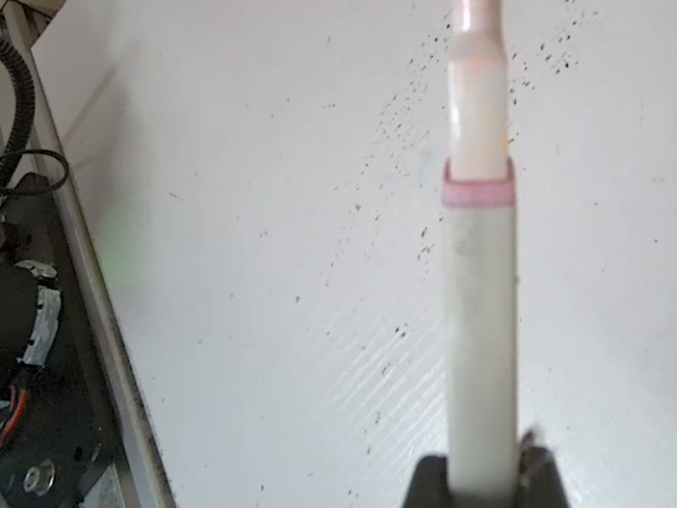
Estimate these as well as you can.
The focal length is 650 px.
I'd like the distance from the camera to point (22, 33). Use m. A rough figure will do.
Answer:
Approximately 0.57 meters.
Can you estimate how far point (118, 276) is from point (236, 135) in m? A rough figure will do.
Answer:
I get 0.10 meters.
Note to self: check how much farther point (236, 135) is from the camera than point (552, 102). Use m. A rough figure will do.
Answer:
It's 0.12 meters farther away.
What's the length of the vector from point (178, 498) to point (22, 33) in m? A rough figure will do.
Answer:
0.41 meters
Depth comparison between point (372, 365) and point (118, 276): which is farther?
Answer:
Point (118, 276), I'd say.
Which is nearest the camera out of point (603, 162) and point (178, 498)?
Answer:
Point (603, 162), I think.
